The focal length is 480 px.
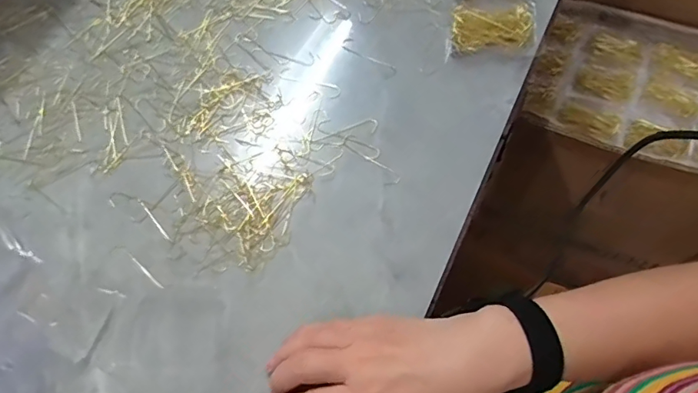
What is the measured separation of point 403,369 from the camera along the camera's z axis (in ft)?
0.996

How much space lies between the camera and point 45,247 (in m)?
0.399

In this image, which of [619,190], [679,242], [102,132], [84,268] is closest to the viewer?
[84,268]

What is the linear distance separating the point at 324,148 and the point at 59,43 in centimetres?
31.3

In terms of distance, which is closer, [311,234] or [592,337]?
[592,337]

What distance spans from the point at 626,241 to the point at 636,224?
0.062m

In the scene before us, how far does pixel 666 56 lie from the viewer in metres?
0.719

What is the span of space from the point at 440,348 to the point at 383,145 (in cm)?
18.7

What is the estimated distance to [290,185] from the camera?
1.361ft

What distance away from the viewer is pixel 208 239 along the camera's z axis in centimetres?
39.5

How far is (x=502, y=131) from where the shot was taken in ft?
1.441

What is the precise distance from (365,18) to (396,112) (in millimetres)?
118

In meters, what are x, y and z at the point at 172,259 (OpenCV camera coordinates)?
(-0.145, 0.052, 0.390)

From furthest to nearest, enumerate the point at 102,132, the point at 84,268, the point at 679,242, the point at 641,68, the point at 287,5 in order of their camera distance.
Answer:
the point at 641,68, the point at 679,242, the point at 287,5, the point at 102,132, the point at 84,268

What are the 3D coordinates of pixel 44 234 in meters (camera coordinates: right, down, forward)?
(-0.261, 0.033, 0.404)

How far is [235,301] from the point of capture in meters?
0.372

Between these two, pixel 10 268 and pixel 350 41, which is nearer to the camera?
pixel 10 268

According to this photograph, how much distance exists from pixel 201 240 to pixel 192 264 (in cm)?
2.2

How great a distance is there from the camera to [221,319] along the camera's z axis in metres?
0.365

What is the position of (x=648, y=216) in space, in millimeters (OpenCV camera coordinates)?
(377, 26, 623)

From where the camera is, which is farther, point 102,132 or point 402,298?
point 102,132

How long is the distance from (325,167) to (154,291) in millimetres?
174

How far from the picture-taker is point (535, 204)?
72.2cm
